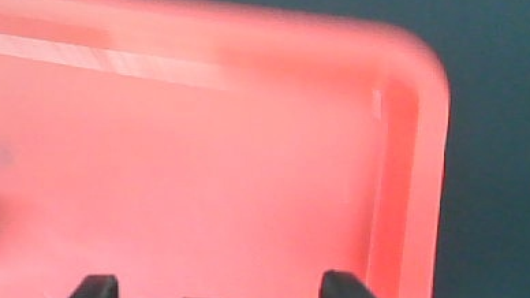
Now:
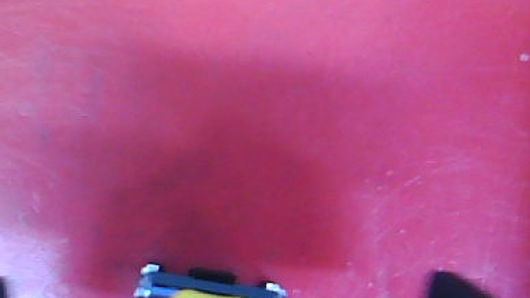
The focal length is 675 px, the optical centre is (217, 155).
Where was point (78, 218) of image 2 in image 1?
[149, 257]
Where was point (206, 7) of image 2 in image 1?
[213, 170]
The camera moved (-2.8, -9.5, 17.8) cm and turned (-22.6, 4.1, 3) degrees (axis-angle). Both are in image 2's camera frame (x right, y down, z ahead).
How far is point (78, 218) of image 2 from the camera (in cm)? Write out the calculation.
Same point in image 1: (149, 257)
Lens distortion: small
Without the rotation = (149, 257) rotated by (22.6, -4.1, -3) degrees = (96, -9)
Shift in y = -9 - 218 = -227 px
Pixels from centre = -9 - 155 = -164 px
Depth = (focal length * move down - pixels from centre * move ahead) / shift = (675 * (-9.5) - (-164) * 17.8) / (-227) = (-6412.5 - (-2919.2)) / (-227) = -3493.3 / (-227) = 15.4 cm
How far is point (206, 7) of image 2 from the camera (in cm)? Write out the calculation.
Same point in image 1: (213, 170)
Lens distortion: small
Without the rotation = (213, 170) rotated by (22.6, -4.1, -3) degrees = (155, -107)
Shift in y = -107 - 7 = -114 px
Pixels from centre = -107 - 155 = -262 px
Depth = (focal length * move down - pixels from centre * move ahead) / shift = (675 * (-9.5) - (-262) * 17.8) / (-114) = (-6412.5 - (-4663.6)) / (-114) = -1748.9 / (-114) = 15.3 cm
